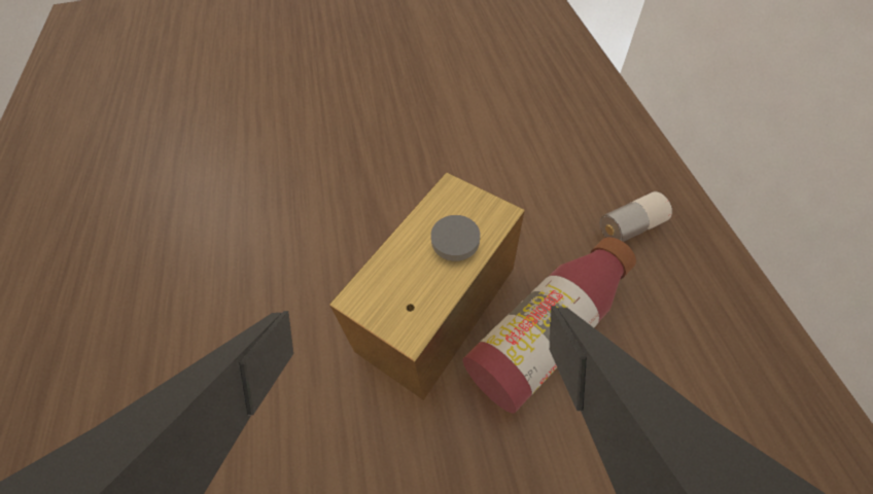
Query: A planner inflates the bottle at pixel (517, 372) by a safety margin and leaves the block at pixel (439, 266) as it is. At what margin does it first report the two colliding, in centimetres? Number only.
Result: 1.1
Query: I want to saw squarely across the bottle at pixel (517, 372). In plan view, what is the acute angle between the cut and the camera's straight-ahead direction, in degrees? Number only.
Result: 44
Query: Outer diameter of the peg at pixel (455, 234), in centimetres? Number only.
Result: 3.1
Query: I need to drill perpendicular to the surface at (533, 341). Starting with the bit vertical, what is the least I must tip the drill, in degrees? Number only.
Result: 12
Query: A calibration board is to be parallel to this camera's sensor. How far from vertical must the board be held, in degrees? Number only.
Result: 56
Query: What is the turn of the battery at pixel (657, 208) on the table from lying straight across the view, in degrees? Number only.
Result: 27
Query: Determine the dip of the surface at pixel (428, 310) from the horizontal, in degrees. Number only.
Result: 0
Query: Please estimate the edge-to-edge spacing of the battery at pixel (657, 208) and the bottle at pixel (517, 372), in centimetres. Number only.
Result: 1.9
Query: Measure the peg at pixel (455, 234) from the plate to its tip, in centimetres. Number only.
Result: 0.6
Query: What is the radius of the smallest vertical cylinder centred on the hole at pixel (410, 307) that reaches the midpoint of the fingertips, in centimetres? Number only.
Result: 6.0
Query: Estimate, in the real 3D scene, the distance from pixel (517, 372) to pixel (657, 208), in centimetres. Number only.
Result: 18.6
